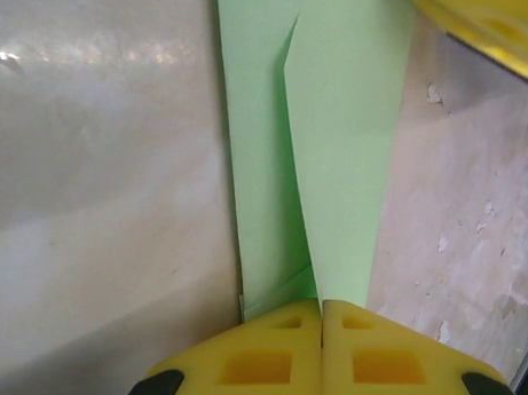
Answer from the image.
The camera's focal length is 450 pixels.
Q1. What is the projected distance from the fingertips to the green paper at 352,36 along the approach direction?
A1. Around 2.7 cm

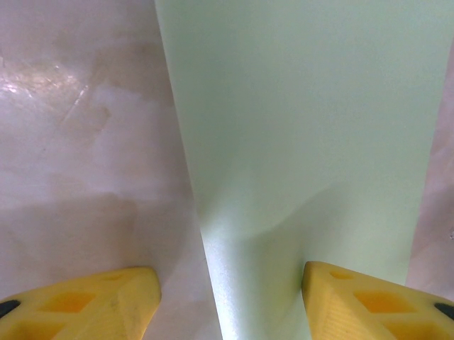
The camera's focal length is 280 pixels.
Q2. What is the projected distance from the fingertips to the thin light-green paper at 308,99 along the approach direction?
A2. Around 1.1 cm

